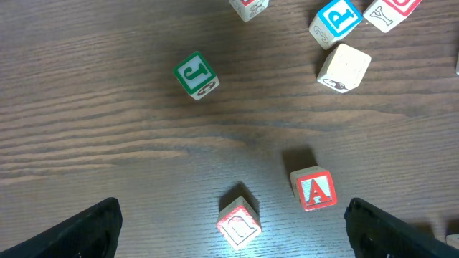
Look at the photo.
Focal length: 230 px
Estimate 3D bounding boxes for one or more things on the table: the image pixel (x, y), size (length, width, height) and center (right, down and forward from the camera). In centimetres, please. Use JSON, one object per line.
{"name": "wooden alphabet block", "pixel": [343, 70], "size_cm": [3.5, 3.4, 3.1], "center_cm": [10.3, -5.4, 21.7]}
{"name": "wooden alphabet block", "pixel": [198, 78], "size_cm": [3.4, 3.0, 3.1], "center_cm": [-2.9, -4.8, 22.4]}

